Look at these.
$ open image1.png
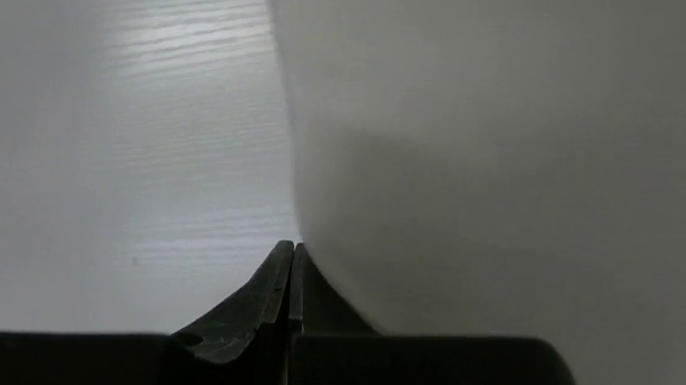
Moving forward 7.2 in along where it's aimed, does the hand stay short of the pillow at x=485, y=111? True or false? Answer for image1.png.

False

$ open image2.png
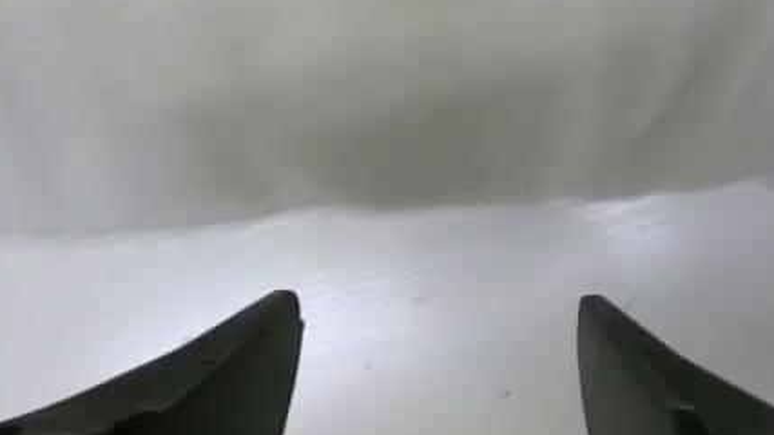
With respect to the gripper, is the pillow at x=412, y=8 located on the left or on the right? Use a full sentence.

With the gripper as reference, the pillow at x=412, y=8 sits to the left.

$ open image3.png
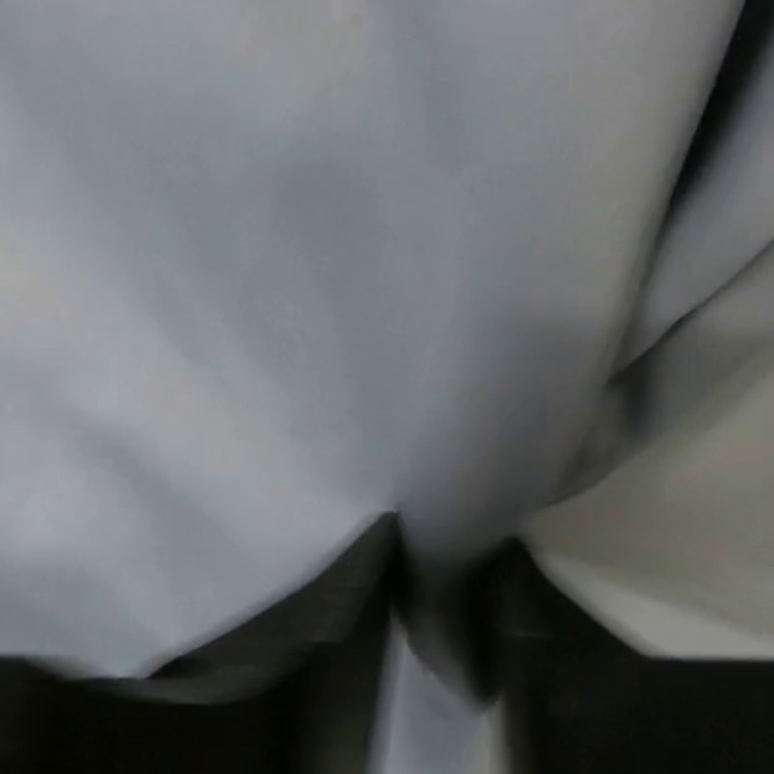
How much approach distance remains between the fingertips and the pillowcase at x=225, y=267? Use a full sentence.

Depth-wise, along the approach, the pillowcase at x=225, y=267 lies in front of the fingers by 1.7 in.

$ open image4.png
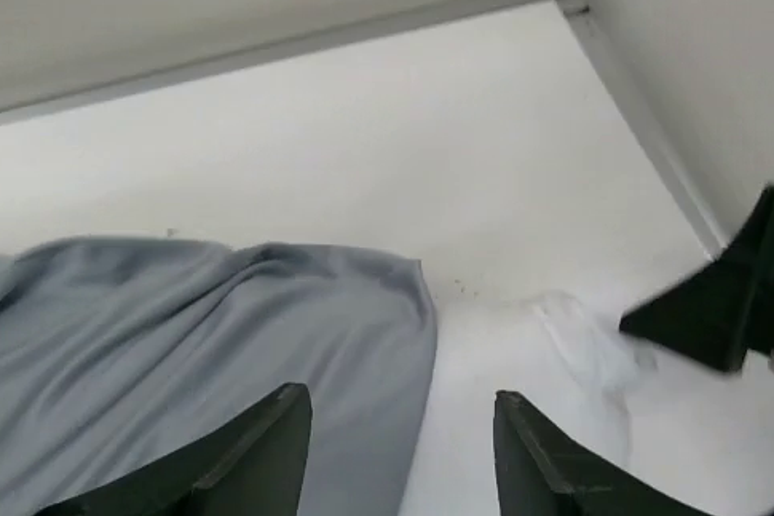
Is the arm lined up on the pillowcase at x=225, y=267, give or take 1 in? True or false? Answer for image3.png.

False

